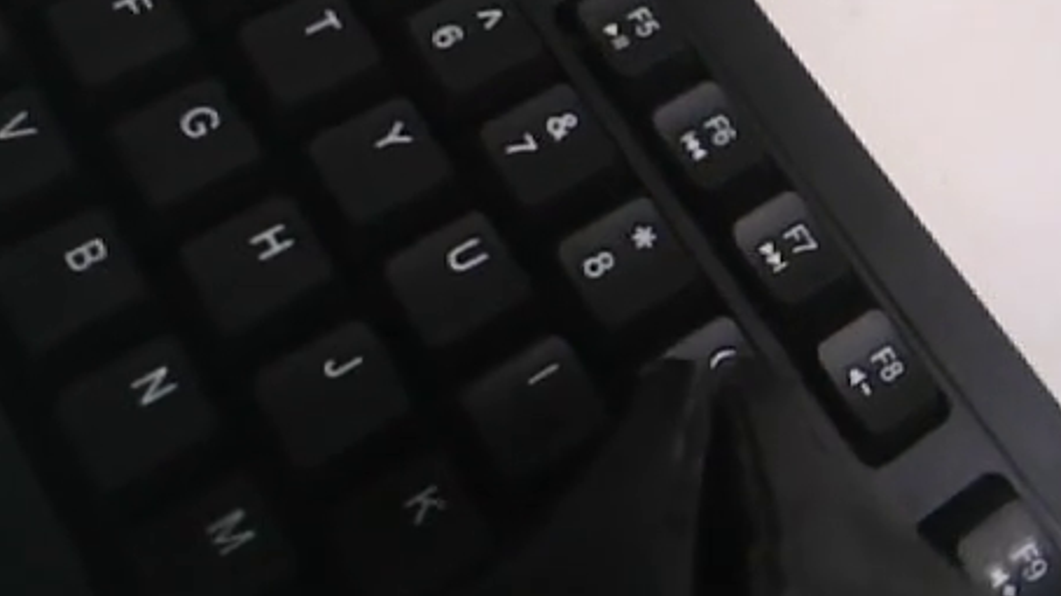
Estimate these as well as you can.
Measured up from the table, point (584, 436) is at 2.6cm.
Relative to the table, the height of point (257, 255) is 2.5cm.
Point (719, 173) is 2.6cm above the table.
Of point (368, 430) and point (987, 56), point (368, 430) is higher.
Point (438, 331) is 2.6cm above the table.
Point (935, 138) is 0.0cm above the table.
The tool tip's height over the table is 4.3cm.
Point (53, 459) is 2.3cm above the table.
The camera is 16.6cm above the table.
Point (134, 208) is 2.4cm above the table.
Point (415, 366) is 2.4cm above the table.
